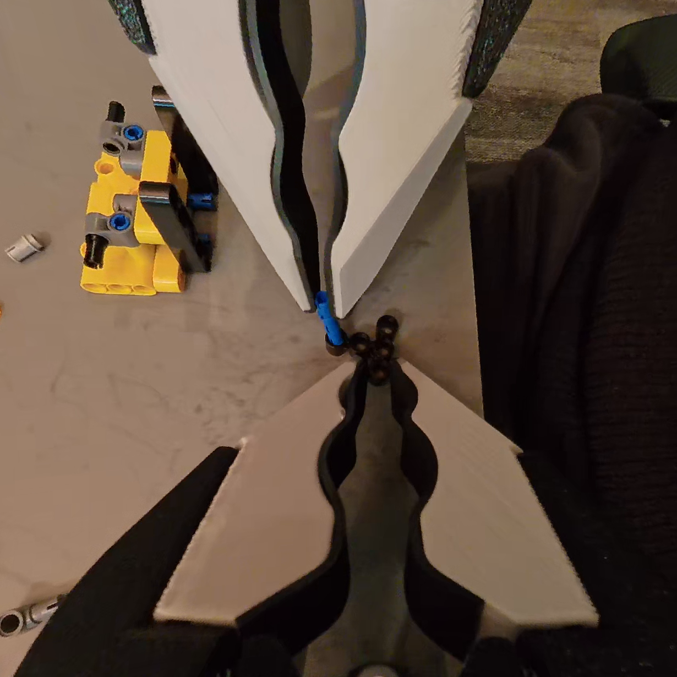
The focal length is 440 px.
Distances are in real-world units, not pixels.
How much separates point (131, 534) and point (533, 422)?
174 mm

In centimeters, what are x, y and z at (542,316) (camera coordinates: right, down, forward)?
(11.8, -1.2, 24.8)

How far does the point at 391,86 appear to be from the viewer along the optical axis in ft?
0.30

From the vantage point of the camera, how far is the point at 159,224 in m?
0.14

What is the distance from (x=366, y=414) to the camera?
0.491 feet

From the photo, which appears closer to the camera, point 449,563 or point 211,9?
point 449,563

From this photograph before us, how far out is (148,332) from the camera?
0.527 feet

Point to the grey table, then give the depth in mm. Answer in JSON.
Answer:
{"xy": [85, 397], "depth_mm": 152}

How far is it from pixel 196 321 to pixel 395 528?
98 millimetres

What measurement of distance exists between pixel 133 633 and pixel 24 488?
0.348ft

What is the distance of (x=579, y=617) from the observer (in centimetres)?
5.5

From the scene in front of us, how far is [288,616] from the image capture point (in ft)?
0.20

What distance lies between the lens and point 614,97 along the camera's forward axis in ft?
1.03

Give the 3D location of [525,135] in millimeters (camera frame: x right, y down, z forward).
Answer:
(464, -484, 1137)

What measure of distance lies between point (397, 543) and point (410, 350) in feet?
0.22

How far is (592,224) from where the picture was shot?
0.834 ft
